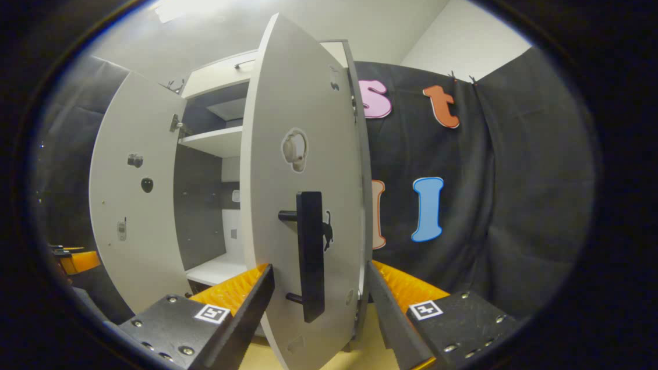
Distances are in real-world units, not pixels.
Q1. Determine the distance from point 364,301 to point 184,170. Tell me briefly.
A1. About 70.7 cm, straight-line.

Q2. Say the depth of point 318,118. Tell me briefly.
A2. 26.3 cm, roughly.

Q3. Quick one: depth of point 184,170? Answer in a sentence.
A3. I'd say 49.6 cm.

